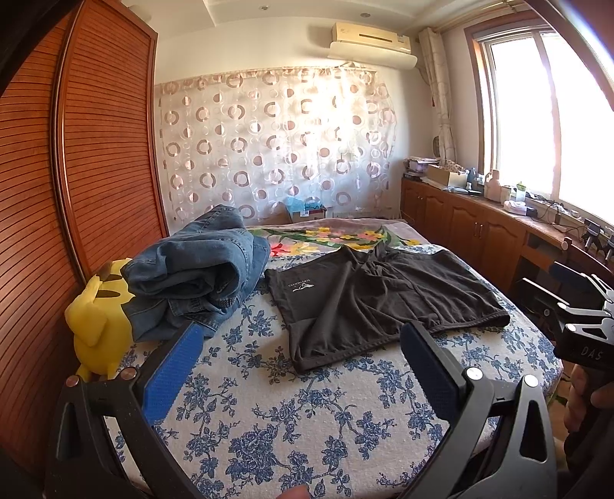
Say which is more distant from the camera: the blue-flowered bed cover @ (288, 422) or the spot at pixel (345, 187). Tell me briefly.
The spot at pixel (345, 187) sits farther back.

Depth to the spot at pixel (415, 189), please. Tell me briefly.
Looks like 1.93 m.

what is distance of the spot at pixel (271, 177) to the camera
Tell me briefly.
Somewhere near 1.98 m.

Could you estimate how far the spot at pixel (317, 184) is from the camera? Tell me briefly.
Looks like 2.07 m.

